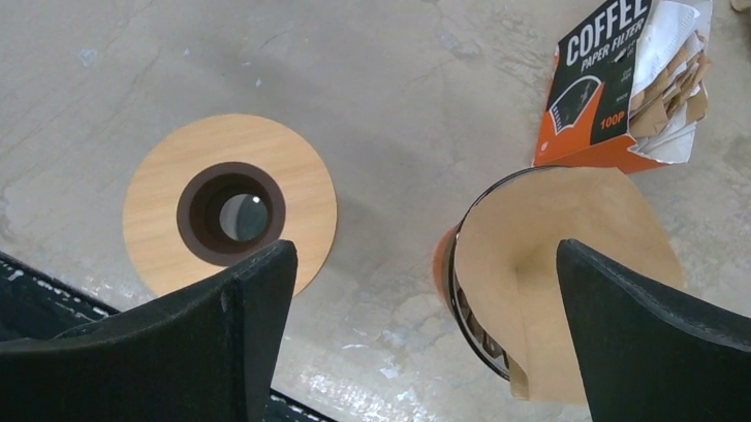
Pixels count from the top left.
1. If I wanted my jaws lined up with the box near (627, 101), how far would I slide sideways (centimetres)?
Right: 13.4 centimeters.
2. Are my finger tips less than 20 centimeters off from the wooden disc near (231, 148)? (yes/no)
Yes.
3. Check the distance from my fingertips to the brown paper coffee filter near (582, 204). Report lengths in centimetres.
11.4 centimeters.
4. How far should I advance the hand so its fingertips are level with the box (centimetres)?
16.0 centimeters.
